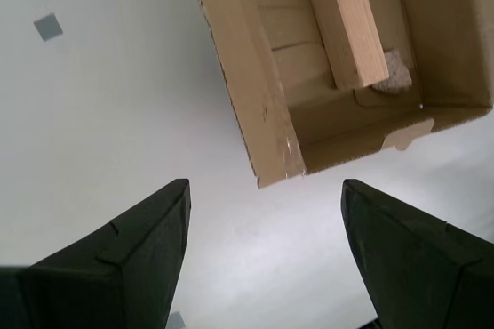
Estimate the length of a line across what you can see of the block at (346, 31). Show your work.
True span ≈ 6.2 cm
Opposite edges: (323, 38), (374, 24)
Span in pixels = √((374 - 323)² + (38 - 24)²) = 53 px
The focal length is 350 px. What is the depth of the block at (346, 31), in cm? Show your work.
Depth = focal length · true span / span in pixels = 350 · 6.2 / 53 = 40.9 cm
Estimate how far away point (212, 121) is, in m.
0.418
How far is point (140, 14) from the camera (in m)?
0.393
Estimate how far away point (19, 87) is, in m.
0.380
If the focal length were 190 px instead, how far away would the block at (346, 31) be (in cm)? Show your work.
Depth = focal length · true span / span in pixels = 190 · 6.2 / 53 = 22.2 cm
